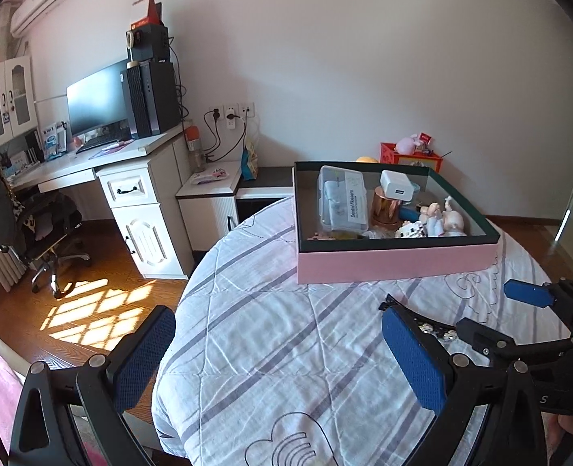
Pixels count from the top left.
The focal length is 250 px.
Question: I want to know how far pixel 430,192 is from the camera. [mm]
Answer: Its depth is about 433 millimetres.

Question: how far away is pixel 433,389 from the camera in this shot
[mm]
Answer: It's roughly 59 millimetres from the lens.

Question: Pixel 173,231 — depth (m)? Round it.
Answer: I'd say 1.10 metres.

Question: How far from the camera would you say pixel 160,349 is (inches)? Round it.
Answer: Its depth is about 3 inches.

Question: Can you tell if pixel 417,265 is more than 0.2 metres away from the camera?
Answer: yes

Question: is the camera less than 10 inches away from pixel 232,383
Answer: yes

